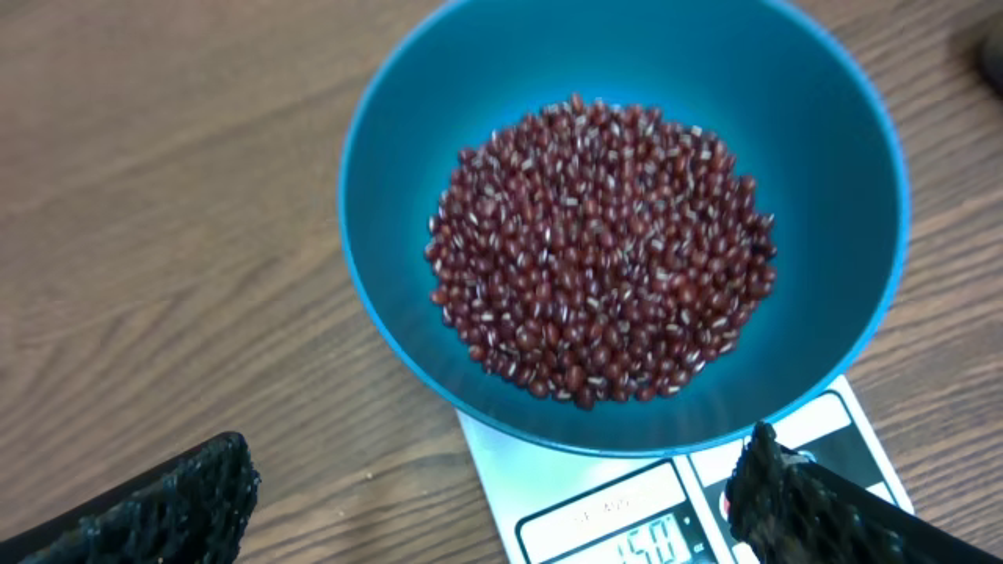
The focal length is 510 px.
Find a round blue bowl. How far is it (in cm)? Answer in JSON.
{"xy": [746, 72], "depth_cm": 18.8}
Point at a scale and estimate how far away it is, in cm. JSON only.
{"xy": [586, 509], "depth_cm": 19.9}
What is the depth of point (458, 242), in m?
0.199
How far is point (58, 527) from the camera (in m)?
0.061
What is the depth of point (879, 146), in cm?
15.0
